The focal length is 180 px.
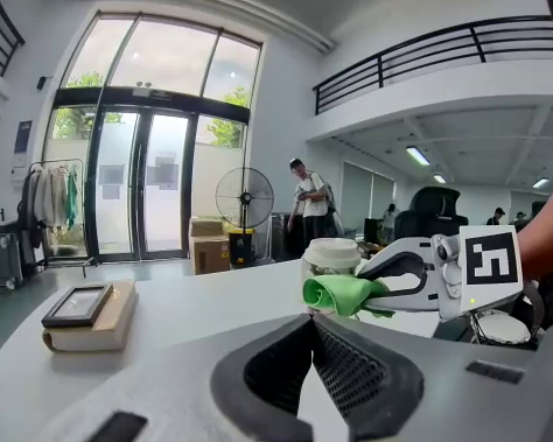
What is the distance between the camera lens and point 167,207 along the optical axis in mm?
2783

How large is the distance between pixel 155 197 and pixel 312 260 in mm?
3191

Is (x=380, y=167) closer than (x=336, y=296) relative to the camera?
No

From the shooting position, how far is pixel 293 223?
108.23 inches

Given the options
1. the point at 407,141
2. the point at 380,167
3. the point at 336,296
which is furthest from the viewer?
the point at 380,167

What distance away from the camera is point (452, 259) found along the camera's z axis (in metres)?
0.135

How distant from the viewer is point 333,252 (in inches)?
9.13

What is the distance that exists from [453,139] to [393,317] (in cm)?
380.6

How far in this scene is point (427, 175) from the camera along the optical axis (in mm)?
4381

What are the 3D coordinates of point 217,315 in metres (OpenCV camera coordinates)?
(-0.140, 0.212, 0.370)

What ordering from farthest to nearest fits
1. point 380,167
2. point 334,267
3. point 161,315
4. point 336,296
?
1. point 380,167
2. point 161,315
3. point 334,267
4. point 336,296

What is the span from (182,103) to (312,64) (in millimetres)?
3043

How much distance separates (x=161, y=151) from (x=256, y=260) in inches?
93.44

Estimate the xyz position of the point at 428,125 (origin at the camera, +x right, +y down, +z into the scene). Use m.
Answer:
(2.622, -1.782, 2.201)

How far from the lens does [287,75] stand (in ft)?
10.349

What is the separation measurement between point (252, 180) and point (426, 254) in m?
2.499

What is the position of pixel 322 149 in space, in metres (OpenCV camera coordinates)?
(1.027, -1.669, 3.830)

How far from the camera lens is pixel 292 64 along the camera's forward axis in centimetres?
315.9

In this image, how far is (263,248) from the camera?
307.7cm

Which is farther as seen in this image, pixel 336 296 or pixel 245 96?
pixel 245 96

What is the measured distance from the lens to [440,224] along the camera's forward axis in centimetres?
70.8

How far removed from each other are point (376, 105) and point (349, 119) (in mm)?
533

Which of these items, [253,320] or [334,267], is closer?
[334,267]
